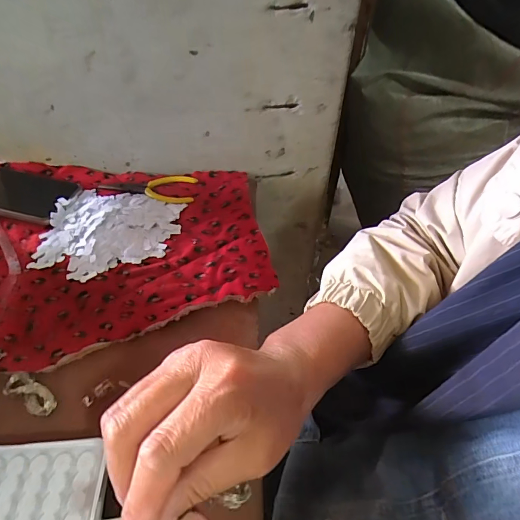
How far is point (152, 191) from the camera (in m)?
0.492
